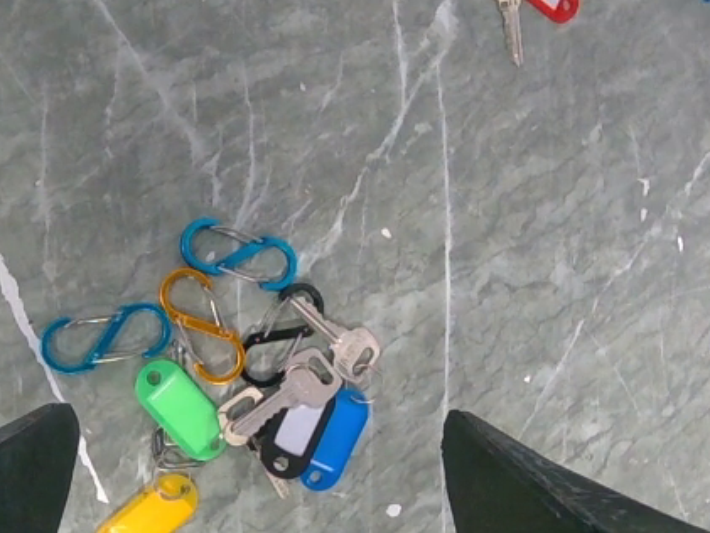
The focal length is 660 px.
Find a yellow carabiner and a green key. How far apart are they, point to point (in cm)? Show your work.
Yellow carabiner: pixel (188, 321), depth ~ 27.4 cm
Green key: pixel (169, 395), depth ~ 27.2 cm
Gap in the image plane ~ 3.1 cm
Depth gap = 27.4 - 27.2 = 0.2 cm
Distance = sqrt(gap in the image plane**2 + depth gap**2) = sqrt(3.1**2 + 0.2**2) = 3.1 cm
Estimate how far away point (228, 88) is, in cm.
28.2
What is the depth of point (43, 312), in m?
0.26
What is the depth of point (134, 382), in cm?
27.2
